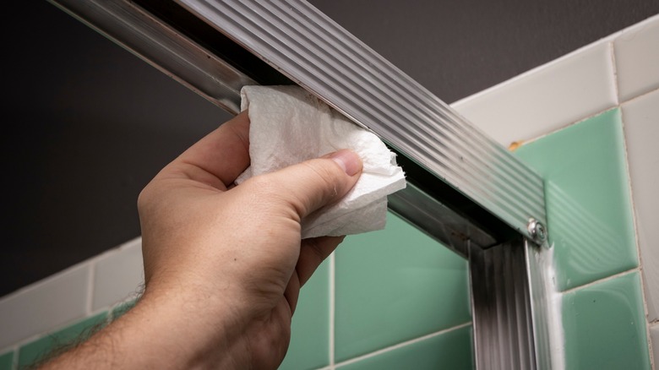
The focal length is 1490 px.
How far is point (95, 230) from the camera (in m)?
1.287
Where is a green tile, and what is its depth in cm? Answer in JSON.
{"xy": [586, 198], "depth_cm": 98.4}
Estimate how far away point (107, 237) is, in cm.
129.8
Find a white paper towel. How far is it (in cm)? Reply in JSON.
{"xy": [318, 137], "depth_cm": 87.3}
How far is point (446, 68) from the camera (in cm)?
108.5
